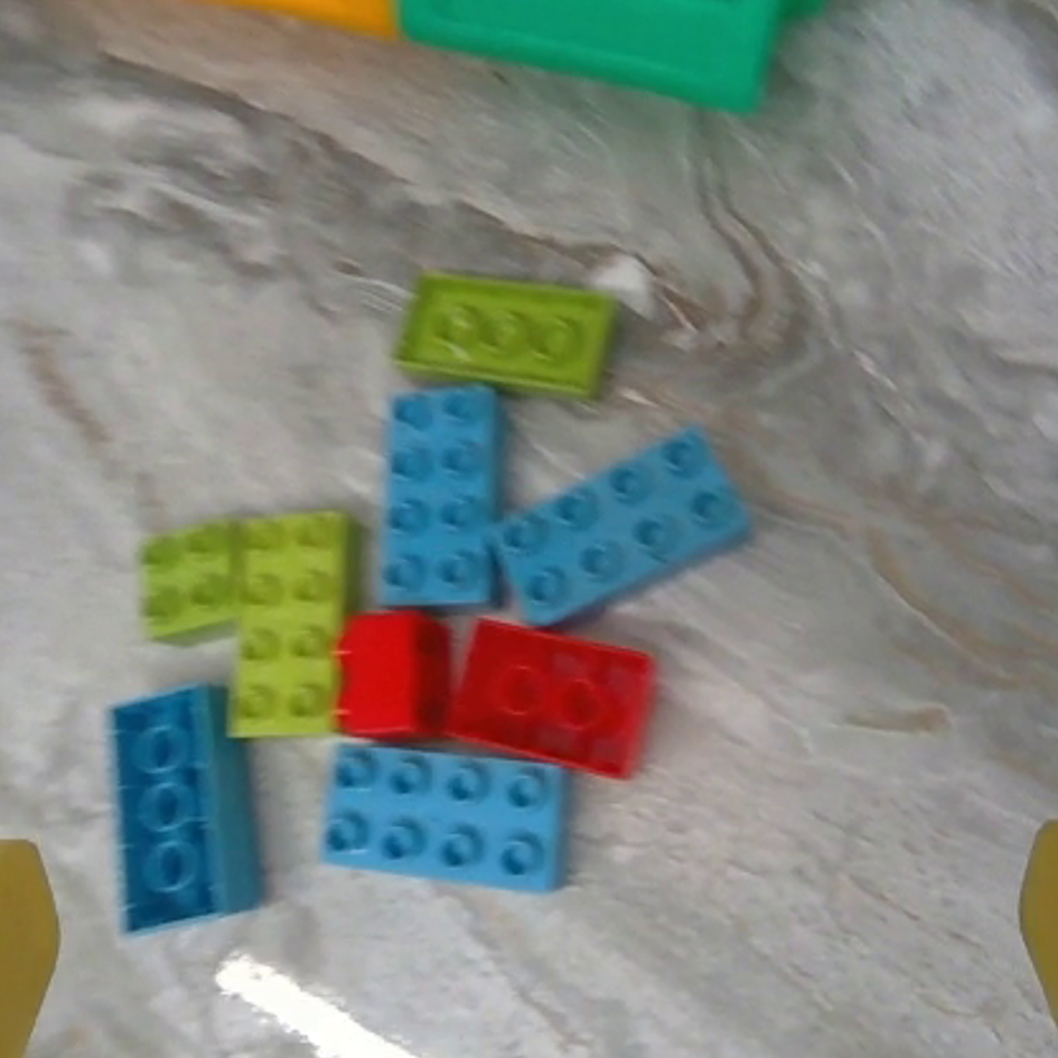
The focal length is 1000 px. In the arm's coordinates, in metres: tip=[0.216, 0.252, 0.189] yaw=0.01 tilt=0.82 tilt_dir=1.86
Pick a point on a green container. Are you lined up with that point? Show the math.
Green container: at (695, 44)
Where the gripper would land if lowered straight down: (735, 857)
Gap right in the image: about 0.013 m (measured parallel to the ground, though from here the point appears left of the landing spot)
Gap up in the image: about 0.214 m
Image right, in the arm's axes = (cos(yaw), sin(yaw)) = (cos(0.01), sin(0.01)) = (1.000, 0.010)
Image up, in the arm's axes = (-sin(yaw), cos(yaw)) = (-0.010, 1.000)
Move = gap right * image right + gap up * image up = 0.013 * (1.000, 0.010) + 0.214 * (-0.010, 1.000) = (0.011, 0.214) m
Target = tip + move = (0.216, 0.252) + (0.011, 0.214) = (0.227, 0.466) m
Distance to move = sqrt(0.011^2 + 0.214^2) = 0.214 m
Lined up (within 0.02 m)? 0.214 >= 0.02, so no
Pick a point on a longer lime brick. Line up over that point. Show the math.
Longer lime brick: at (492, 331)
Where the gripper would land if lowered straight down: (735, 857)
Gap right in the image: about -0.058 m
Gap up in the image: about 0.153 m
Image right, in the arm's axes = (cos(yaw), sin(yaw)) = (cos(0.01), sin(0.01)) = (1.000, 0.010)
Image up, in the arm's axes = (-sin(yaw), cos(yaw)) = (-0.010, 1.000)
Move = gap right * image right + gap up * image up = -0.058 * (1.000, 0.010) + 0.153 * (-0.010, 1.000) = (-0.060, 0.152) m
Target = tip + move = (0.216, 0.252) + (-0.060, 0.152) = (0.156, 0.404) m
Distance to move = sqrt((-0.060)^2 + 0.152^2) = 0.163 m
Lined up before moving (within 0.02 m)? 0.163 >= 0.02, so no
